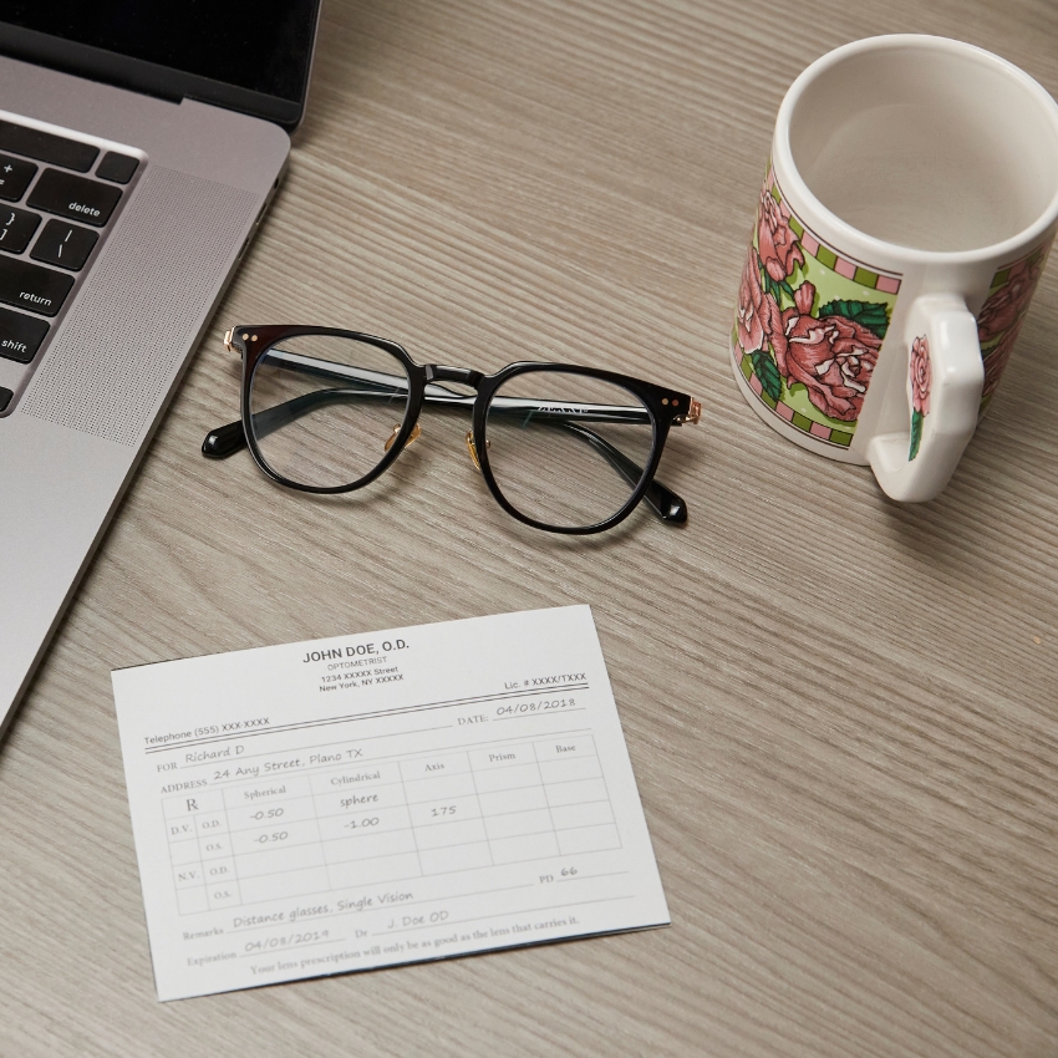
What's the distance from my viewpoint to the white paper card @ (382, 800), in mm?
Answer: approx. 460 millimeters
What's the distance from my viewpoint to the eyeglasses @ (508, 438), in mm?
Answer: approx. 512 millimeters
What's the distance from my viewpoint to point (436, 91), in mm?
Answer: approx. 578 millimeters
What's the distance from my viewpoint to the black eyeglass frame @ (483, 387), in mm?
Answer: approx. 506 millimeters
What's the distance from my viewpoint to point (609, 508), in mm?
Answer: approx. 504 millimeters
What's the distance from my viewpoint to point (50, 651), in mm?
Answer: approx. 477 millimeters
